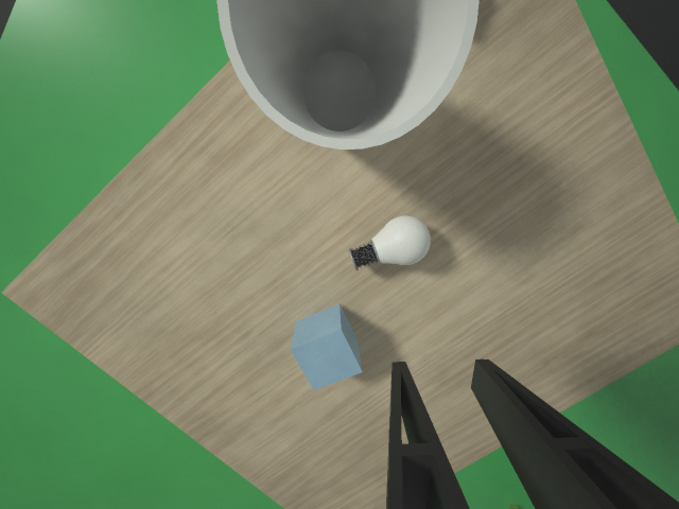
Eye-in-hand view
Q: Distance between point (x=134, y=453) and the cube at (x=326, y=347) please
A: approximately 0.222 m
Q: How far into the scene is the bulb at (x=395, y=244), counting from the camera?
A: approximately 0.183 m
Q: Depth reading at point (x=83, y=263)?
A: approximately 0.212 m
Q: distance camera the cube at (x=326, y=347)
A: approximately 0.196 m
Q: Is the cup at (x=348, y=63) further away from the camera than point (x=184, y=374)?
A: no
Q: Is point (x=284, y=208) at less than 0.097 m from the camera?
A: no
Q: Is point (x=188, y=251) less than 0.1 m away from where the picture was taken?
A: no
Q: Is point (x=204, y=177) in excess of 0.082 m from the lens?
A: yes
